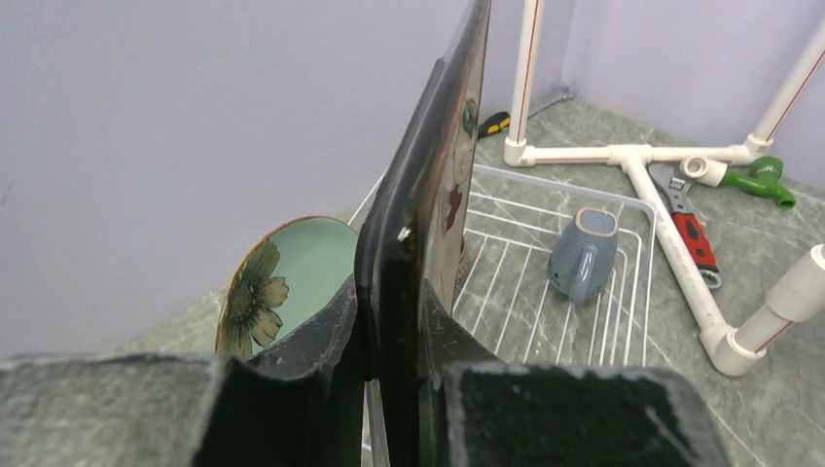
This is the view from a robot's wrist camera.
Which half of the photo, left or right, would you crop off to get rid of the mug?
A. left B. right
B
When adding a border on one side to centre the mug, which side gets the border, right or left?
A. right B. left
A
